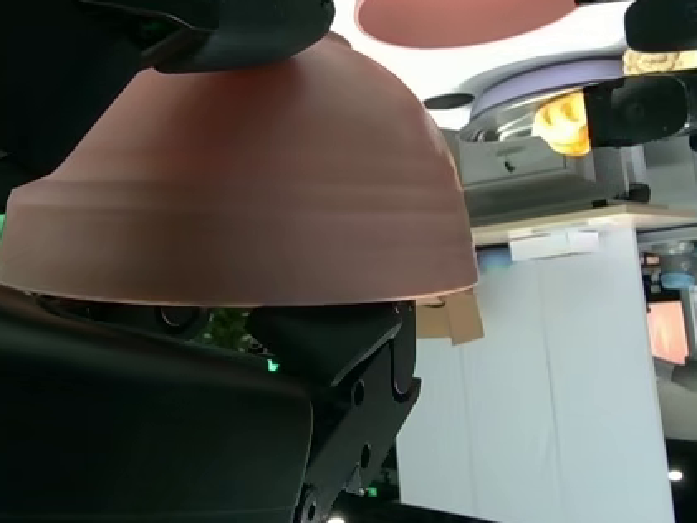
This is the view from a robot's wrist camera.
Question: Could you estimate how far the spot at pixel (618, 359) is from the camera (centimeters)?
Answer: 194.8 cm

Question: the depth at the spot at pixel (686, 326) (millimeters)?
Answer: 2079 mm

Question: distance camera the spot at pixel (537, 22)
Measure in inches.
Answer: 13.3 in

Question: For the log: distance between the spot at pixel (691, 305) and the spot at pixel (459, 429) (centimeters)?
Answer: 85.8 cm

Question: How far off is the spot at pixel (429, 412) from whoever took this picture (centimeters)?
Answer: 240.8 cm

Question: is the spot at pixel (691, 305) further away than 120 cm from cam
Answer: yes

